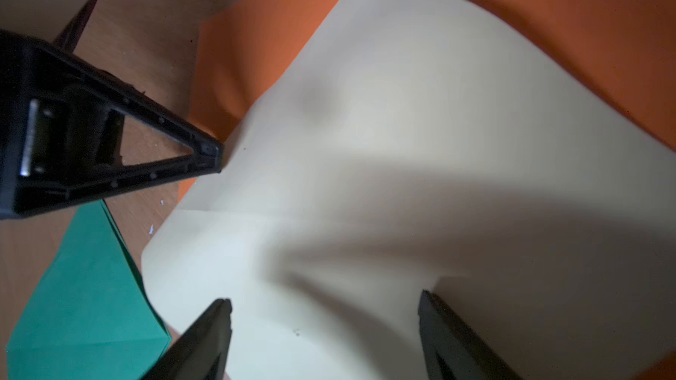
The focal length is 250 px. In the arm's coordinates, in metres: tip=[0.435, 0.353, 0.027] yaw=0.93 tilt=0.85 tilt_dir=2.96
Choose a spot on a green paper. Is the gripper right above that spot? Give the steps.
Green paper: at (90, 336)
Going straight down, the gripper lands at: (341, 300)
Error right in the picture: about -0.214 m
Error up in the picture: about -0.045 m
Picture right, in the arm's axes = (cos(yaw), sin(yaw)) = (cos(0.93), sin(0.93)) = (0.598, 0.802)
Picture up, in the arm's axes = (-sin(yaw), cos(yaw)) = (-0.802, 0.598)
Move = error right * picture right + error up * picture up = -0.214 * (0.598, 0.802) + (-0.045) * (-0.802, 0.598) = (-0.092, -0.199) m
New position = tip + move = (0.435, 0.353) + (-0.092, -0.199) = (0.343, 0.154) m
Length of the move = sqrt((-0.092)^2 + (-0.199)^2) = 0.219 m
Lined up (within 0.02 m)? 0.219 >= 0.02, so no
